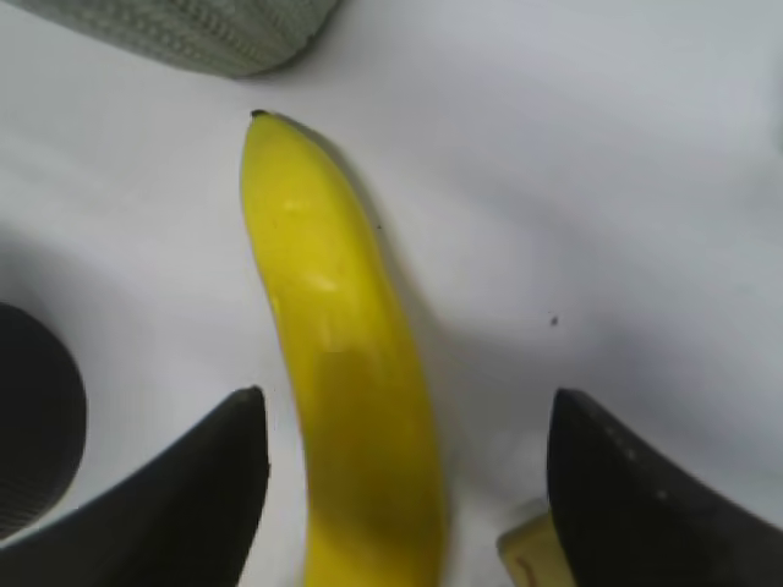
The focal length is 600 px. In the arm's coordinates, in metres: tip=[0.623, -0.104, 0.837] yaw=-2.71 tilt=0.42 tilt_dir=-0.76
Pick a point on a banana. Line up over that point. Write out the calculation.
Banana: at (376, 498)
Spot straight below the gripper: (425, 410)
Gap right in the image ≈ -0.011 m
Gap up in the image ≈ -0.021 m
Image right, in the arm's axes = (cos(yaw), sin(yaw)) = (cos(-2.71), sin(-2.71)) = (-0.908, -0.418)
Image up, in the arm's axes = (-sin(yaw), cos(yaw)) = (0.418, -0.908)
Move = gap right × image right + gap up × image up = -0.011 × (-0.908, -0.418) + (-0.021) × (0.418, -0.908) = (0.001, 0.024) m
Target = tip + move = (0.623, -0.104) + (0.001, 0.024) = (0.624, -0.080) m
Length of the move = √(0.001² + 0.024²) = 0.024 m
Lined up before moving (within 0.02 m)? 0.024 ≥ 0.02, so no
